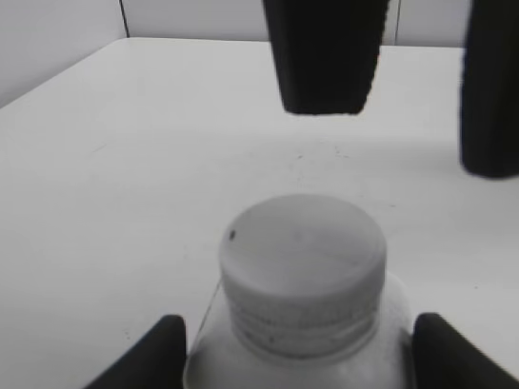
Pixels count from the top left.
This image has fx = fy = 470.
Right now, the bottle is 0.022 m from the gripper tips.
